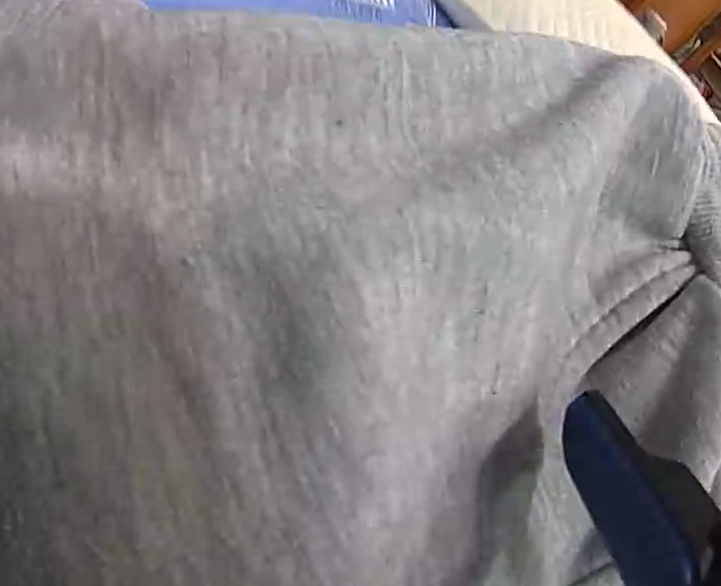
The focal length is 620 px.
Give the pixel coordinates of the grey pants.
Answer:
[263, 352]

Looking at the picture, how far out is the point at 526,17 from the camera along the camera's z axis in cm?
67.3

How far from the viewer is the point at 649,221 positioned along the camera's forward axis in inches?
5.30

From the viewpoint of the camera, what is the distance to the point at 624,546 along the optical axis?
0.088m

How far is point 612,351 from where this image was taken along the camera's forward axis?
0.422 feet

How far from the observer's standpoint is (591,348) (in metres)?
0.125

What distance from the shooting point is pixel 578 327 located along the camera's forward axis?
0.407 ft

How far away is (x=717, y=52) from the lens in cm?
324.1

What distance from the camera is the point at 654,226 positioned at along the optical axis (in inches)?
5.32
